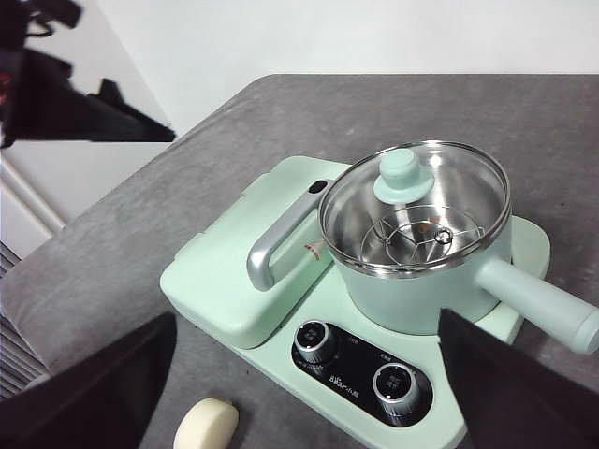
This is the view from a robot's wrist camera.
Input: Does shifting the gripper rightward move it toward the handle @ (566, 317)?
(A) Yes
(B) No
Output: (A) Yes
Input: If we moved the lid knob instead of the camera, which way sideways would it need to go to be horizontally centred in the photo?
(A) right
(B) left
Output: (B) left
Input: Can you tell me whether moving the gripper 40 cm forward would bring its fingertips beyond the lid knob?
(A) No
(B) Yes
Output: (B) Yes
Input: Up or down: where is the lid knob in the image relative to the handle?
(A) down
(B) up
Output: (B) up
